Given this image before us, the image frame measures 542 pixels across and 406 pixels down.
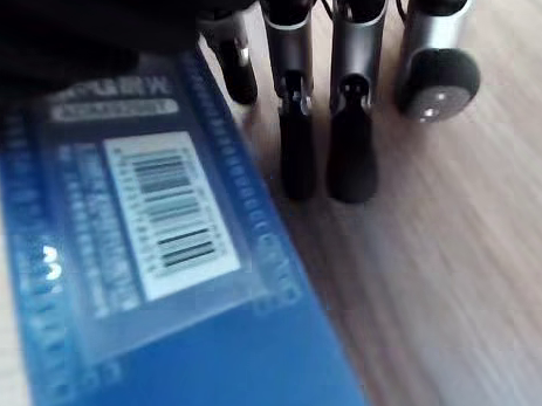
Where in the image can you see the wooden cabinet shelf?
(523, 250)

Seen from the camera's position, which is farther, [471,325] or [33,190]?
[471,325]

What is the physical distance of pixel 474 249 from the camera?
0.506 ft

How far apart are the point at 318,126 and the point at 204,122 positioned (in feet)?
0.26

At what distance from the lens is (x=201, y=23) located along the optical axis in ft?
0.49

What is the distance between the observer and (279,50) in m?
0.14

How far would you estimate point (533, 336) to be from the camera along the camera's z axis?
143 millimetres

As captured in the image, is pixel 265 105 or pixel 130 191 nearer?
pixel 130 191

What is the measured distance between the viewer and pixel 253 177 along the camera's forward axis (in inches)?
4.57

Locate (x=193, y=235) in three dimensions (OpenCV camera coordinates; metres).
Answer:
(-0.021, 0.009, 0.103)

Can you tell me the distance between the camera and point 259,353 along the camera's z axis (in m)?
0.09

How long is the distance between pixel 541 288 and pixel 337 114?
107 millimetres

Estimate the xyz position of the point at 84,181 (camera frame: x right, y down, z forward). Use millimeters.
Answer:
(-51, -6, 102)

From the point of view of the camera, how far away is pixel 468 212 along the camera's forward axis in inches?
6.22

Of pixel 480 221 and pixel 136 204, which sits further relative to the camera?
pixel 480 221

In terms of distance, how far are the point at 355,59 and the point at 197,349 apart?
0.389ft

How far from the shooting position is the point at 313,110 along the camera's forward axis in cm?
18.6

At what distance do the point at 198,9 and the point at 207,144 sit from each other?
43 mm
